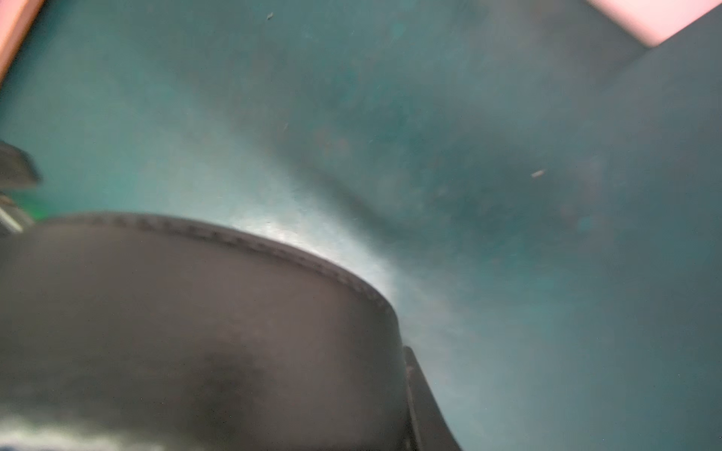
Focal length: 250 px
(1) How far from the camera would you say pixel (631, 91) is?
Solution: 22.7 cm
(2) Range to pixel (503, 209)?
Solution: 23.6 cm
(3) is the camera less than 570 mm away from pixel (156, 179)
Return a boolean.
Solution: True
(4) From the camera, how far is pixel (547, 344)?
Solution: 22.9 cm
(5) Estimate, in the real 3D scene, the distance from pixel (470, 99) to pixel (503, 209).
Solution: 10.3 cm
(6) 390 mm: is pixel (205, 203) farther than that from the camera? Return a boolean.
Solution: False
